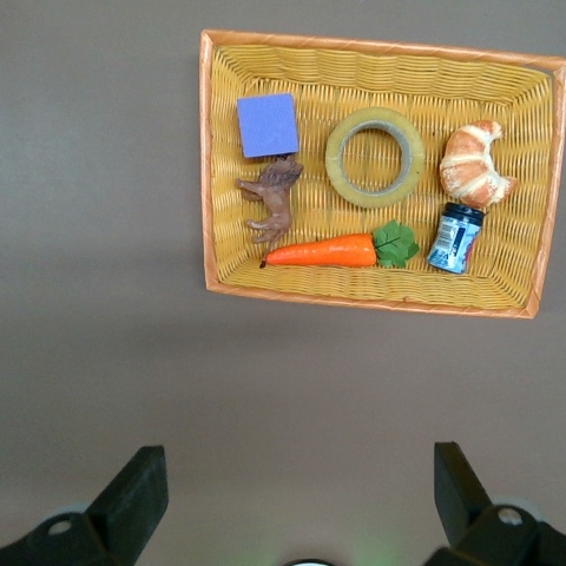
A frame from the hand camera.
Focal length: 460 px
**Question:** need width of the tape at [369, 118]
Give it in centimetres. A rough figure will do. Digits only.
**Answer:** 11

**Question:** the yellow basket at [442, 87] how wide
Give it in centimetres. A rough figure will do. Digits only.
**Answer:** 39

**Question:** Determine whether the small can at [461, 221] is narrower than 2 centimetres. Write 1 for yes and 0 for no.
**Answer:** 0

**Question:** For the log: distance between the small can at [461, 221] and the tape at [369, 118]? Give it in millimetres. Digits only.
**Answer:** 157

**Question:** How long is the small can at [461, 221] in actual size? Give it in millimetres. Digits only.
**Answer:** 77

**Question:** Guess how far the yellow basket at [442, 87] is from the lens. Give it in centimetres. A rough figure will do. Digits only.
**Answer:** 52

